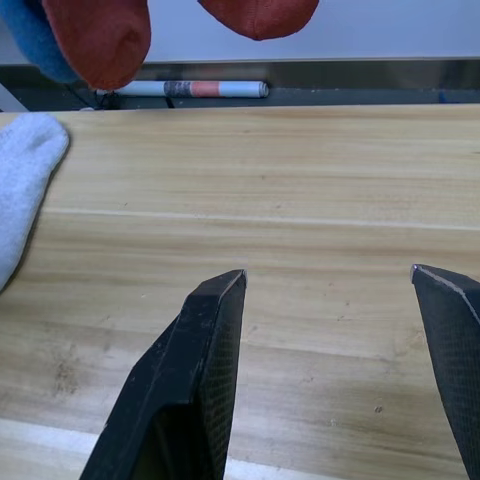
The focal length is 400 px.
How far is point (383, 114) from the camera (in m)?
0.306
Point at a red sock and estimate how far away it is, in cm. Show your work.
Location: (103, 35)
Edges: (58, 45), (149, 45)
Apparent span = 149 − 58 = 91 px
Actual span ≈ 6.3 cm
Depth = focal length × actual span / apparent span = 400 × 6.3 / 91 = 27.7 cm
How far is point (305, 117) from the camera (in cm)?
31.5
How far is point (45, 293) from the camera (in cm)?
27.1
